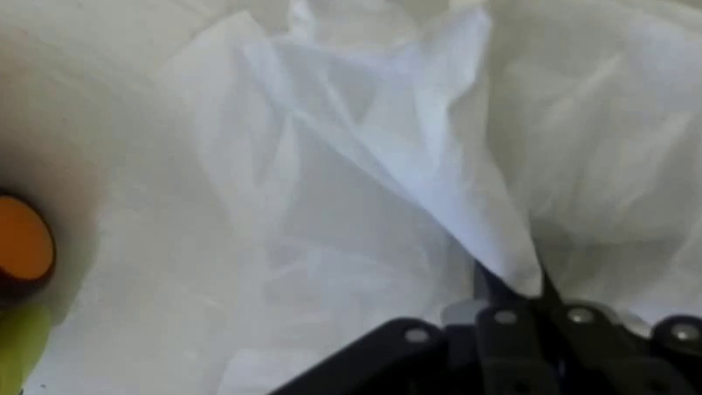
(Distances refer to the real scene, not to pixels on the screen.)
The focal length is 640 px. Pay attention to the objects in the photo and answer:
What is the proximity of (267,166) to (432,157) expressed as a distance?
0.137 ft

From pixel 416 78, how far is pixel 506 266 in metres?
0.048

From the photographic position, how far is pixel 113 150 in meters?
0.157

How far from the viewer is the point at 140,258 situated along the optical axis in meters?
0.174

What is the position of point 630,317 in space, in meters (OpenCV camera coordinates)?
(0.076, 0.033, 0.169)

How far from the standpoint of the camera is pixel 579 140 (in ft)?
0.486

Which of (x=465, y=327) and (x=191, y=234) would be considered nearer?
(x=465, y=327)

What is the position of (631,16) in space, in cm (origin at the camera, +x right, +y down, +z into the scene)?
(6.0, -3.9, 13.4)

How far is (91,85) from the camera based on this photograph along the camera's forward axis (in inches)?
5.83

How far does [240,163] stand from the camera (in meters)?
0.158

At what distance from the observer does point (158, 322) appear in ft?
0.611

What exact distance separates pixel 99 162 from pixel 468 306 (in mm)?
94

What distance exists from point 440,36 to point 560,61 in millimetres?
29

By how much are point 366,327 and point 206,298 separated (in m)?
0.046

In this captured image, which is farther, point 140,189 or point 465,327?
point 140,189

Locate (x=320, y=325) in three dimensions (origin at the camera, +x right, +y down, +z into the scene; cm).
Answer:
(-0.9, 3.7, 18.5)

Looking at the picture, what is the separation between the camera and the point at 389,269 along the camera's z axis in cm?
17.3

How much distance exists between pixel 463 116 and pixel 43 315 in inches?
4.65

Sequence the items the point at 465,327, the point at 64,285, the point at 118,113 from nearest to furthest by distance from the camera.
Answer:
the point at 465,327, the point at 118,113, the point at 64,285

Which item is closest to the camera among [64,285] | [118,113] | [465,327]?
[465,327]

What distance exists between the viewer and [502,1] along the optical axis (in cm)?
13.4

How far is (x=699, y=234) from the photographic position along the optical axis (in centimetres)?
16.1
